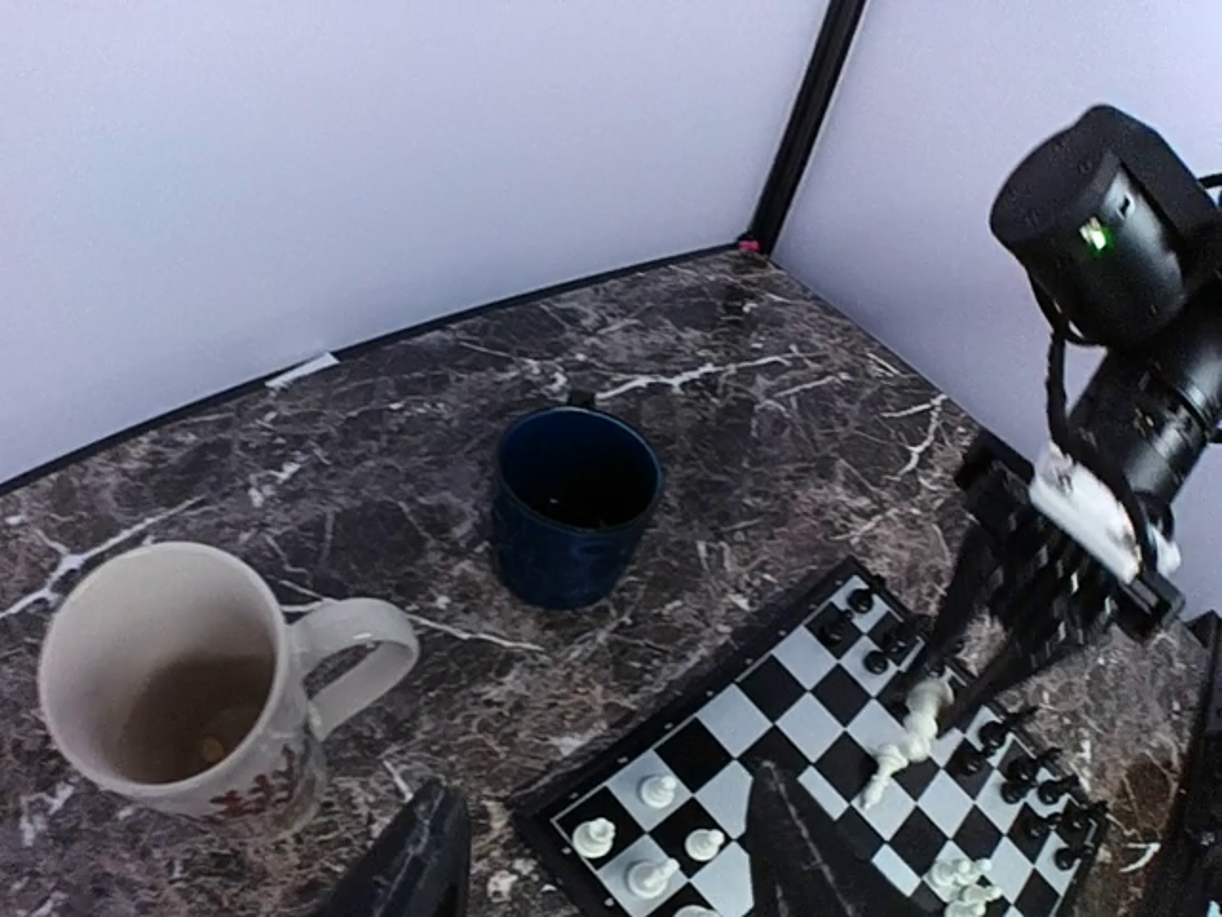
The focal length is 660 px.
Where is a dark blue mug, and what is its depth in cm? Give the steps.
Pixel: (579, 476)
Edge pixels: (519, 594), (606, 415)
Size in pixels = √((606 − 519)² + (594 − 415)²) = 199 px
True size ≈ 11.1 cm
Depth = focal length × true size / size in pixels = 660 × 11.1 / 199 = 36.8 cm
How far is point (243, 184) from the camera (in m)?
0.365
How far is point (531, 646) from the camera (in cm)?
35.5
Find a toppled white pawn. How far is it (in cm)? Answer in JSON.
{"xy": [646, 877], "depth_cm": 25.9}
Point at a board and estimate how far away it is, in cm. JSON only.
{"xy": [791, 702], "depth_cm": 34.0}
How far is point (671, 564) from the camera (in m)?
0.412
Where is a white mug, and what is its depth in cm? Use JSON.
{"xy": [176, 667], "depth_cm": 23.1}
